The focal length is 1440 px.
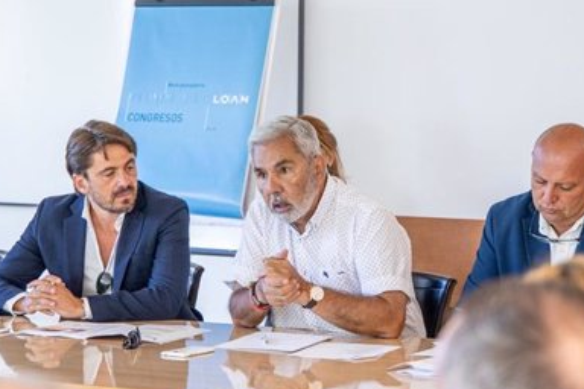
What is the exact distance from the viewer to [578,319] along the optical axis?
1413mm

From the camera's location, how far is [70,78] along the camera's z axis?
21.9 feet

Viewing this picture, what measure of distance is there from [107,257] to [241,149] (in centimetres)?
158

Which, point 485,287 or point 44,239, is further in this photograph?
point 44,239

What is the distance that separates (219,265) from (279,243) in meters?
1.92

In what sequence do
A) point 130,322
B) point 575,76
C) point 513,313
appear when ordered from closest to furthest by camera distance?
point 513,313 < point 130,322 < point 575,76

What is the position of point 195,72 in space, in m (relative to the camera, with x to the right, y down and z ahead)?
(-0.42, -0.53, 6.28)

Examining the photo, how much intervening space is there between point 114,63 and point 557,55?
1992 mm

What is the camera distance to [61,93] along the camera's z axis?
6.70 metres

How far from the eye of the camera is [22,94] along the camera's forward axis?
677 centimetres

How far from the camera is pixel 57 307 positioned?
171 inches

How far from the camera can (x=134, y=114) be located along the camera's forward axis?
20.8 feet

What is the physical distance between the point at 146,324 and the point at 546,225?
1.37 meters

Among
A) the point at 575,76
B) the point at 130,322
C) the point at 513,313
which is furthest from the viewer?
the point at 575,76

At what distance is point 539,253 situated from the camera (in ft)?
15.5

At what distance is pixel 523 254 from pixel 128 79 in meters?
2.31

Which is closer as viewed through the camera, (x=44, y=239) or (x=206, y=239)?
(x=44, y=239)

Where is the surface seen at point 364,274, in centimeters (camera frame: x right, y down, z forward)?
(22, 24, 436)

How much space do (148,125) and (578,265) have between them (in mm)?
4738

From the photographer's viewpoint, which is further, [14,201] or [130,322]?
[14,201]

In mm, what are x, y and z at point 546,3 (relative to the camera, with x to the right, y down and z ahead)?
(1050, -788, 6044)

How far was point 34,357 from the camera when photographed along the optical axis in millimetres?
3731

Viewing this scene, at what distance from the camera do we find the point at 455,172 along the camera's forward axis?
243 inches
